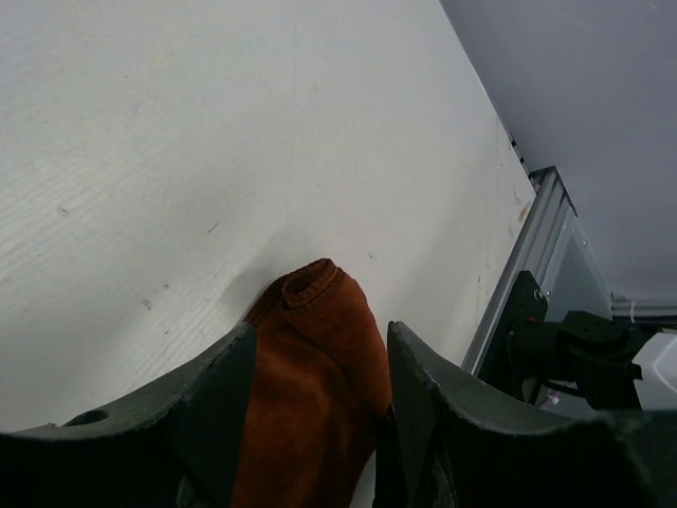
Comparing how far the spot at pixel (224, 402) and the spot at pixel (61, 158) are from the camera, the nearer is the spot at pixel (224, 402).
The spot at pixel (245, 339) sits 12.7 cm from the camera.
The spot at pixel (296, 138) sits 32.0 cm from the camera.
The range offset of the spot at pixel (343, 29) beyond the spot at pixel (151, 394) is 28.3 cm.
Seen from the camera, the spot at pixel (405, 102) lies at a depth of 41.3 cm.
